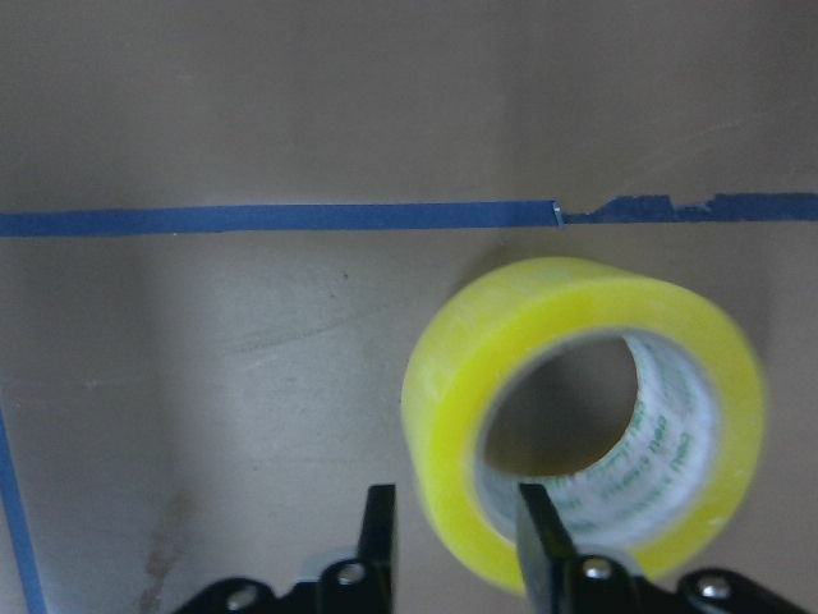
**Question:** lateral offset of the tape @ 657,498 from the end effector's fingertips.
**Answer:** 75 millimetres right or so.

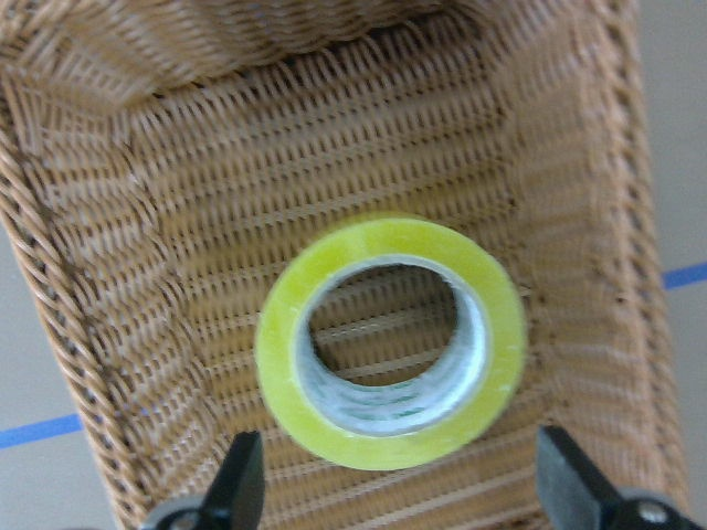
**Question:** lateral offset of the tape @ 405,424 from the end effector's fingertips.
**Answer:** 9 millimetres right or so.

